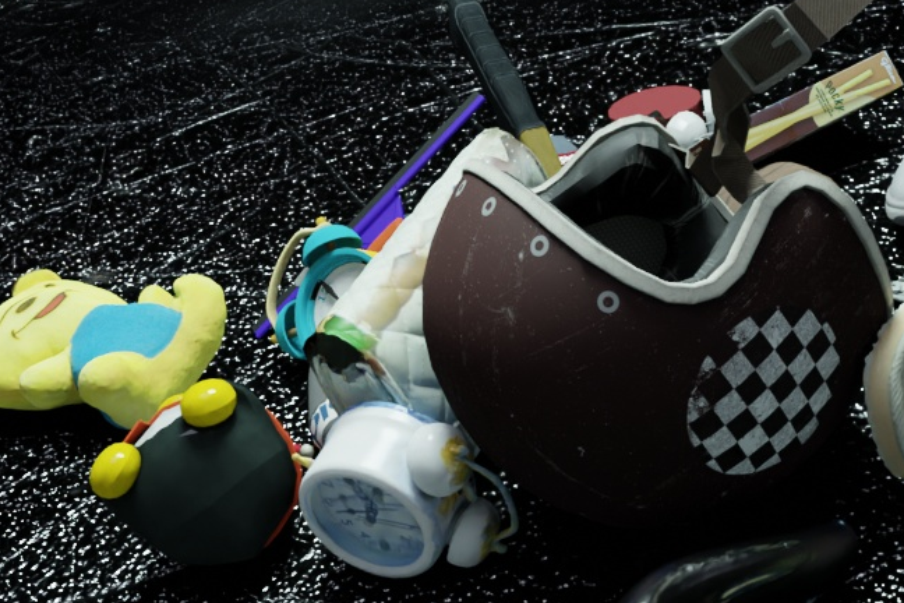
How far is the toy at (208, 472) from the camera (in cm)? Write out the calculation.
Endpoints: (136, 535), (272, 414)
Real size: about 10.3 cm
Size in the image = sqrt((272 - 136)^2 + (535 - 414)^2) = 182 px
Focal length: about 1280 px
Distance = focal length * real size / size in the image = 1280 * 10.3 / 182 = 72.4 cm
